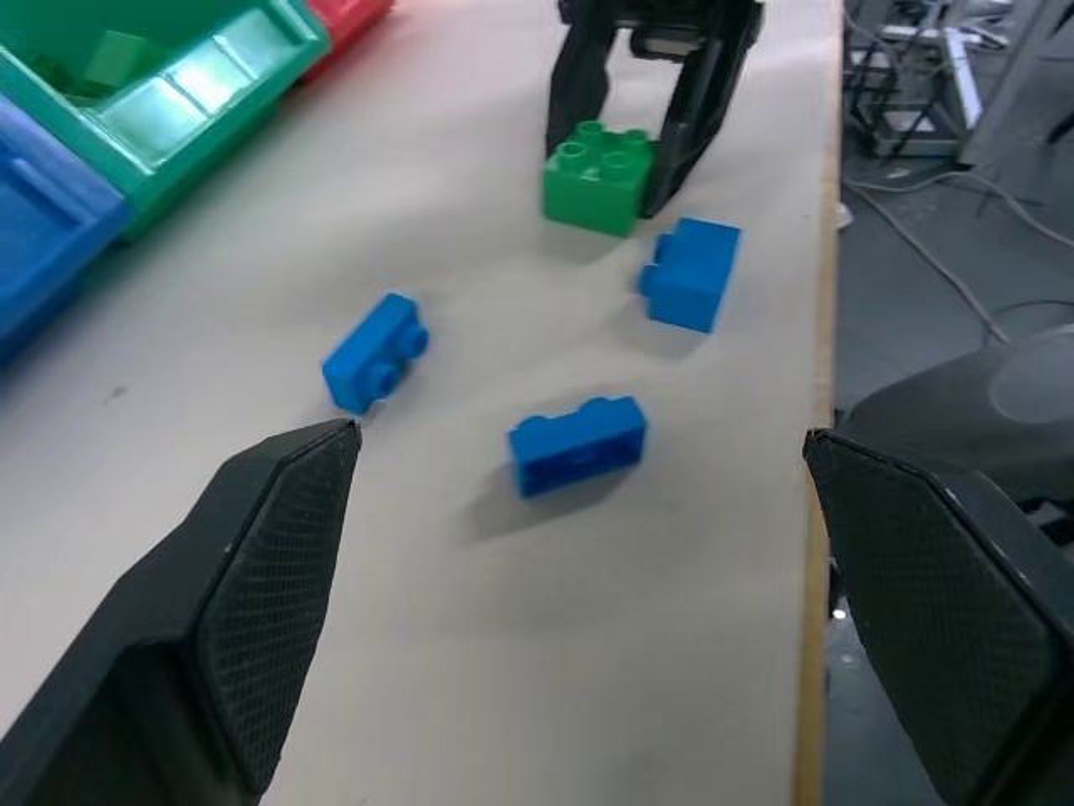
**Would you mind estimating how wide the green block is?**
Around 3.4 centimetres across.

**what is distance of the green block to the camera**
21.5 centimetres or so.

